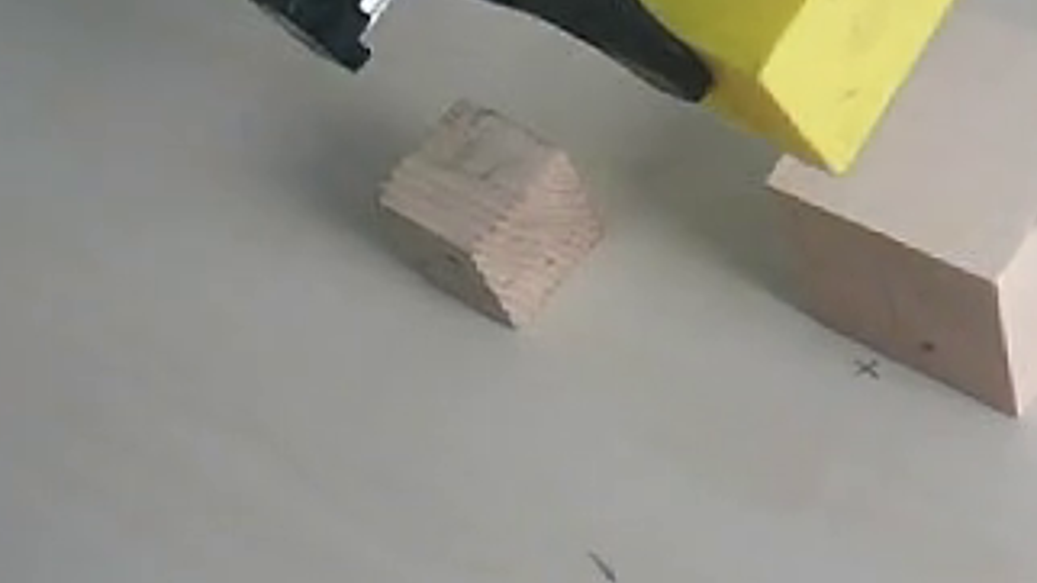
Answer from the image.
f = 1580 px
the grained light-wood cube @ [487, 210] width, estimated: 7 cm
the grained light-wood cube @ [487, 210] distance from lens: 52 cm
